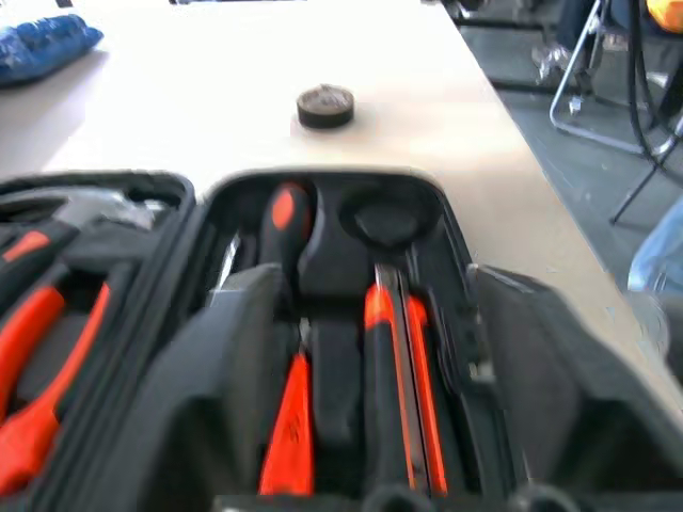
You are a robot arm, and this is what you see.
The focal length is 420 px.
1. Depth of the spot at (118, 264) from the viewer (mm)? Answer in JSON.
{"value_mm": 208}
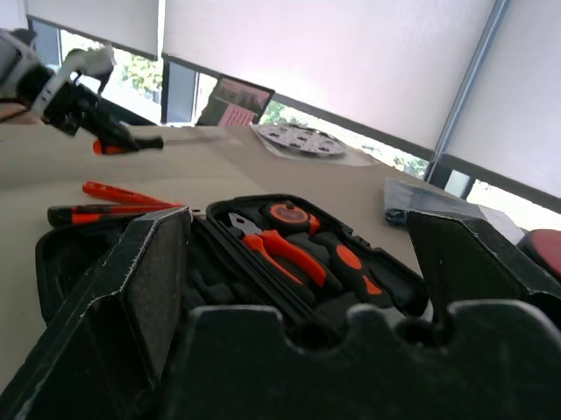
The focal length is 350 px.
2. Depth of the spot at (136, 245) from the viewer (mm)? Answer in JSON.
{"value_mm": 67}
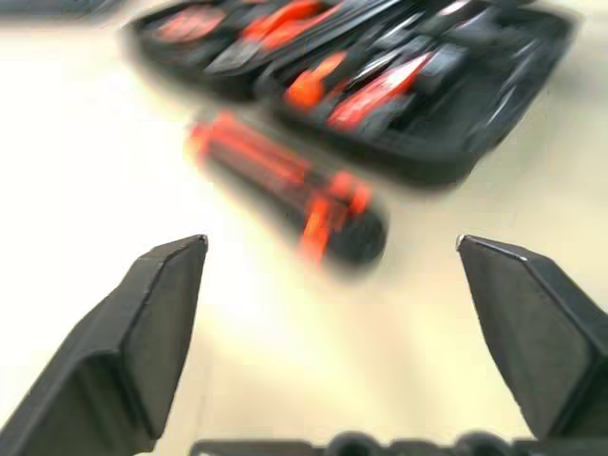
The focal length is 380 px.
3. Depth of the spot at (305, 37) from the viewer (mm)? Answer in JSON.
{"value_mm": 265}
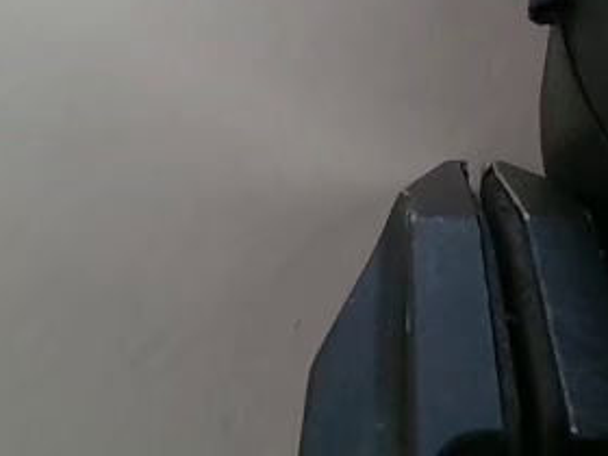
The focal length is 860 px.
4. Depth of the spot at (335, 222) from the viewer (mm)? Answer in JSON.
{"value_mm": 105}
